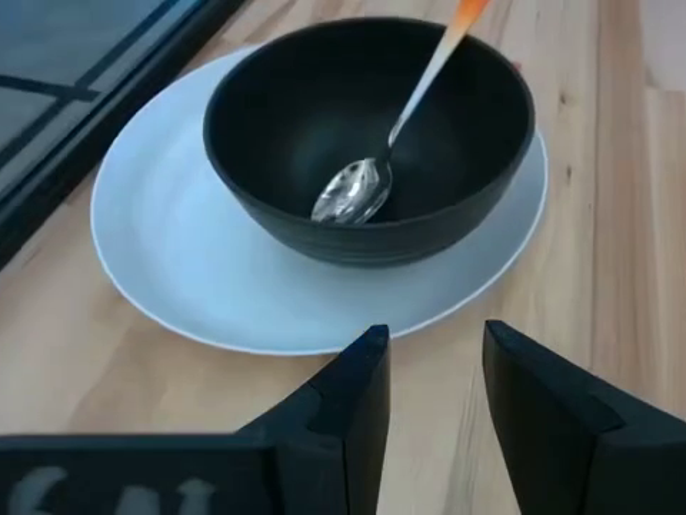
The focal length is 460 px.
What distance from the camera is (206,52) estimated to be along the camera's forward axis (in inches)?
15.43

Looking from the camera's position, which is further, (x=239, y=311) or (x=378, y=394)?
(x=239, y=311)

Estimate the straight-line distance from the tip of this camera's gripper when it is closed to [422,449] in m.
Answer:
0.105

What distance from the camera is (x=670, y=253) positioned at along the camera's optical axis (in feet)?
0.760

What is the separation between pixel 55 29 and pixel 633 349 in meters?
2.557

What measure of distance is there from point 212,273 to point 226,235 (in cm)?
2.6

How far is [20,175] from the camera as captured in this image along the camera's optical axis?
0.973 ft

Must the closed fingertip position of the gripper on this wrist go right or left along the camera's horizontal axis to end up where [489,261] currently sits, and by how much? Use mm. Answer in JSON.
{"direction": "right", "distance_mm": 53}

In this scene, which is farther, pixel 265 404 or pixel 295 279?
pixel 295 279

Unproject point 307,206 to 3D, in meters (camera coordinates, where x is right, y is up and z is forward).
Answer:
(-0.019, 0.028, 0.259)

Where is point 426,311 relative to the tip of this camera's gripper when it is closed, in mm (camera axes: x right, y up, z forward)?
(19, -6, 113)

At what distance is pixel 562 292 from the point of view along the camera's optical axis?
0.227 m

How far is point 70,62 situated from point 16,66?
213 mm

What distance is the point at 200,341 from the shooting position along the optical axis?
0.211 m

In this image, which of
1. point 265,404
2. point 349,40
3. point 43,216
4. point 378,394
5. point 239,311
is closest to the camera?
point 378,394

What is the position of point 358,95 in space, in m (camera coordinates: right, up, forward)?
(0.010, 0.097, 0.279)

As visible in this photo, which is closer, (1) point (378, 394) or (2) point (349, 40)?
(1) point (378, 394)

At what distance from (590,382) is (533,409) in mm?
10

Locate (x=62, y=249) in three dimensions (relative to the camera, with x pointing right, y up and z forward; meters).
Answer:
(-0.159, 0.004, 0.280)

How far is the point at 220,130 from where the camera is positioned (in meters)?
0.223

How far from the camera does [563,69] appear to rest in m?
0.336

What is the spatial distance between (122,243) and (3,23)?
8.410 ft

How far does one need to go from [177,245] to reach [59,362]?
79 mm

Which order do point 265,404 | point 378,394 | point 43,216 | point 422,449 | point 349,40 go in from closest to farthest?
1. point 378,394
2. point 422,449
3. point 265,404
4. point 349,40
5. point 43,216

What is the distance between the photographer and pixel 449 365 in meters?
0.212

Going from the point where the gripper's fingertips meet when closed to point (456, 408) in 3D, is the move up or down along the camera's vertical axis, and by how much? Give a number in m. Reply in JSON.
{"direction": "down", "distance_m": 0.047}

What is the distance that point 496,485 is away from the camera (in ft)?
0.591
